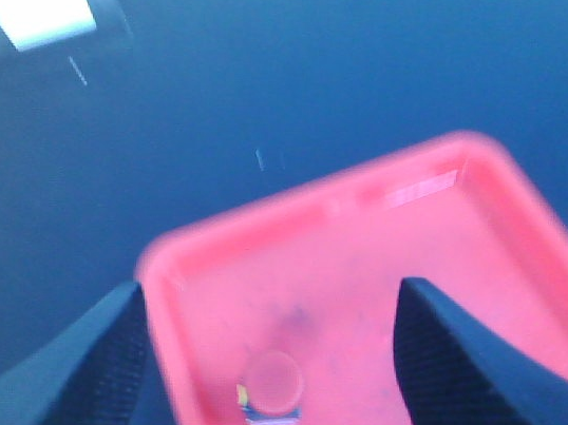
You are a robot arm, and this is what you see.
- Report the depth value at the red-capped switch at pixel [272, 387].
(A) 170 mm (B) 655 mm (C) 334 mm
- C
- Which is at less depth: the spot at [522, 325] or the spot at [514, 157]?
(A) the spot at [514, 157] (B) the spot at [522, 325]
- B
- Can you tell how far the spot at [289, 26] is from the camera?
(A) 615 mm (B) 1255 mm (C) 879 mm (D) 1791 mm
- A
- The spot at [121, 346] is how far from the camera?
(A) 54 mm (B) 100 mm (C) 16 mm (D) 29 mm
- B
